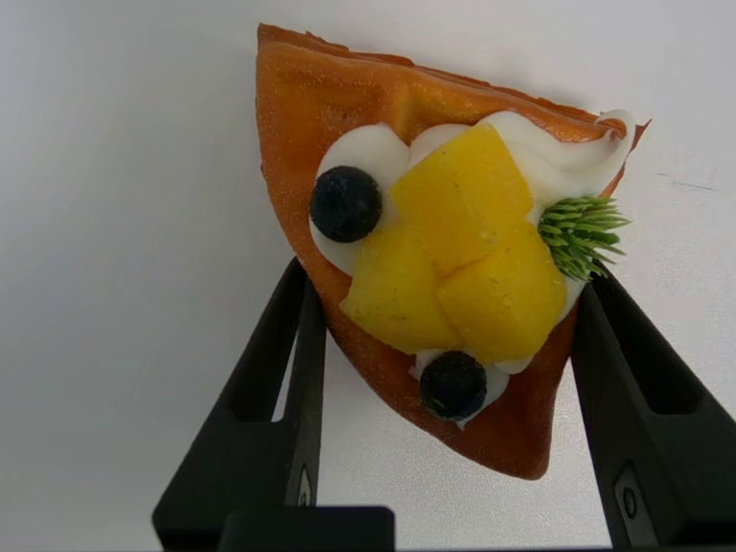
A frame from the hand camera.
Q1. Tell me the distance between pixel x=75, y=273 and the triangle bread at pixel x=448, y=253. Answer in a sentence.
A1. Pixel x=75, y=273 and the triangle bread at pixel x=448, y=253 are 0.104 m apart.

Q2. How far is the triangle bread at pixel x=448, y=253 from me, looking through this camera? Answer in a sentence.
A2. Relative to the camera, the triangle bread at pixel x=448, y=253 sits at a depth of 0.087 m.

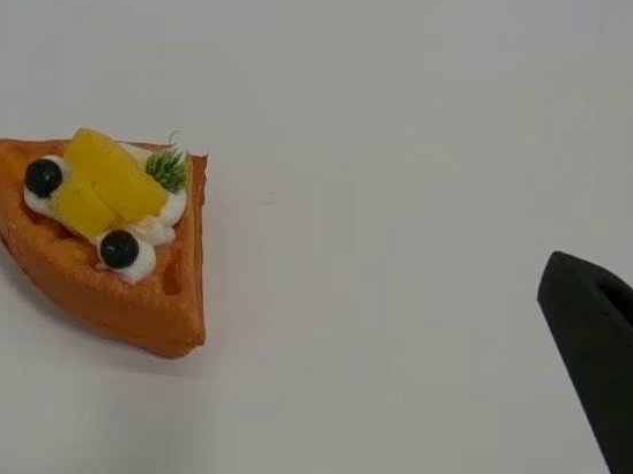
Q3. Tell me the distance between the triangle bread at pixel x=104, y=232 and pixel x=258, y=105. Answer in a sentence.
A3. The triangle bread at pixel x=104, y=232 and pixel x=258, y=105 are 0.128 m apart.

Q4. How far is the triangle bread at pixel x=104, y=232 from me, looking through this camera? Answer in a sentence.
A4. Relative to the camera, the triangle bread at pixel x=104, y=232 sits at a depth of 0.244 m.

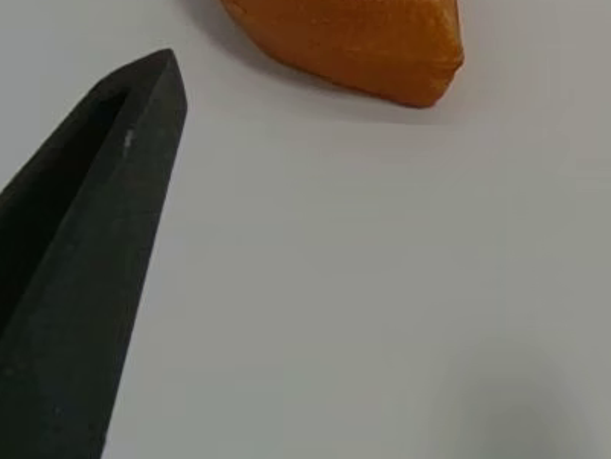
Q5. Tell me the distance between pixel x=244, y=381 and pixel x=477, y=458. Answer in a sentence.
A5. Pixel x=244, y=381 and pixel x=477, y=458 are 0.053 m apart.

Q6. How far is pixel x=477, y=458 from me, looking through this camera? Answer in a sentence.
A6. Relative to the camera, pixel x=477, y=458 sits at a depth of 0.203 m.

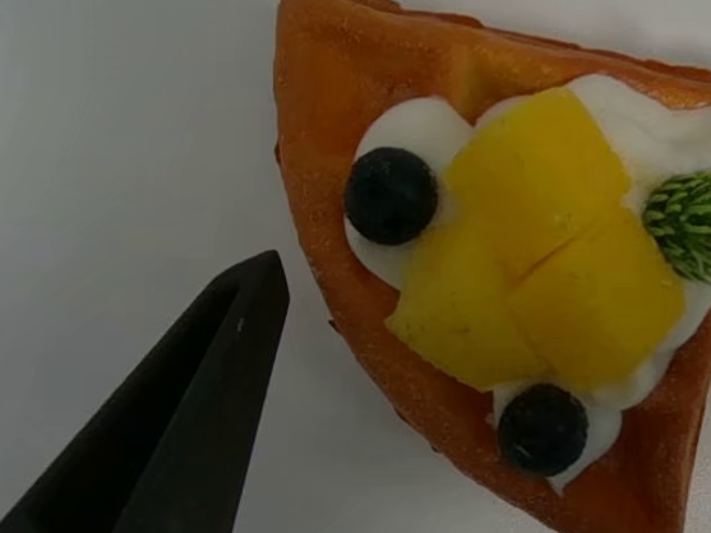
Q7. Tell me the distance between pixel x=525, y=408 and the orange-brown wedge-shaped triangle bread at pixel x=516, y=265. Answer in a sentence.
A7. Pixel x=525, y=408 and the orange-brown wedge-shaped triangle bread at pixel x=516, y=265 are 0.021 m apart.

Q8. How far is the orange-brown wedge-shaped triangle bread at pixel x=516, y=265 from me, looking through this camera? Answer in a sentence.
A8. Relative to the camera, the orange-brown wedge-shaped triangle bread at pixel x=516, y=265 sits at a depth of 0.108 m.

